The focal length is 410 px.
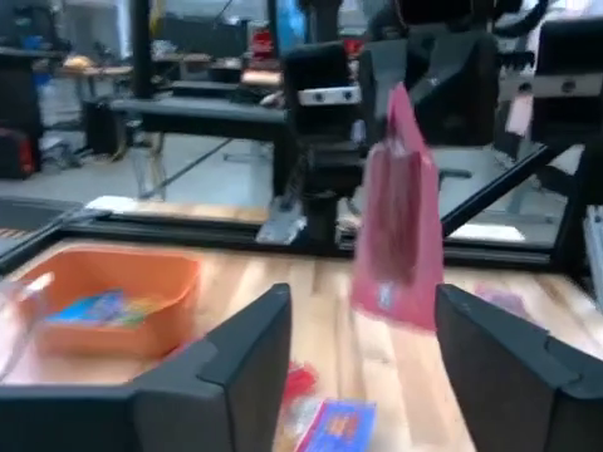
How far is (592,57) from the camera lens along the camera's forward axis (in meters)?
0.188

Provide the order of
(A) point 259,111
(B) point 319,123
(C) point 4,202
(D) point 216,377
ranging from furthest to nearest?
(C) point 4,202 → (A) point 259,111 → (B) point 319,123 → (D) point 216,377

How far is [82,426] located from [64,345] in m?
0.395

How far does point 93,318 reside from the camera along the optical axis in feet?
1.326

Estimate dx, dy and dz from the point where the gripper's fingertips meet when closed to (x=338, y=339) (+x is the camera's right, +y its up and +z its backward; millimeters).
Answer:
(21, -95, -300)

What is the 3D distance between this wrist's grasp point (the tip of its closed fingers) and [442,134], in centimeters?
12.4

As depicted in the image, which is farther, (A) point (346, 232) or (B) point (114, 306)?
(A) point (346, 232)

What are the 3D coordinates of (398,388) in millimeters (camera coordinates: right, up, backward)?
(85, -142, -348)

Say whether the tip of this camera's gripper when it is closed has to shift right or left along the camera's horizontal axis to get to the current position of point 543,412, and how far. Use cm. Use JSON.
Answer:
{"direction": "right", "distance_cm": 1.9}

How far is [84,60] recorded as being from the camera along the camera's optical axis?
4270 millimetres

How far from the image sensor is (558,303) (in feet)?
1.596

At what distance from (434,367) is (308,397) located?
125 millimetres

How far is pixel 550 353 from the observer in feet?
0.212

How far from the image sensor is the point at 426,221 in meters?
0.147

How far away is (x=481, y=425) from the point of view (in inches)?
3.06

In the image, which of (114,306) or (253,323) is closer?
(253,323)

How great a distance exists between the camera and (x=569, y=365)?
2.38 inches

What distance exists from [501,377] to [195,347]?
5.5 centimetres

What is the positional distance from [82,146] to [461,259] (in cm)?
437.6

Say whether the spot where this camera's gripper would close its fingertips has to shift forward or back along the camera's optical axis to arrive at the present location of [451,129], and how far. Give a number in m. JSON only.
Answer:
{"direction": "forward", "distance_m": 0.098}

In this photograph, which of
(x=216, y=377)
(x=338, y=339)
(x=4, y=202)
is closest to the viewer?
(x=216, y=377)

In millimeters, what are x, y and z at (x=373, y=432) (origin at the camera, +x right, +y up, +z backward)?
(55, -158, -305)

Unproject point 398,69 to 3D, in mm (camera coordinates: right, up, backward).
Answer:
(51, 81, -209)

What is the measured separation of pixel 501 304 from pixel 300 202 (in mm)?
289

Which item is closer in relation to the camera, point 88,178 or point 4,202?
point 4,202

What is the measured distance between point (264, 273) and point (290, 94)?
11.91 inches

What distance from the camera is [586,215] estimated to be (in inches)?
20.20
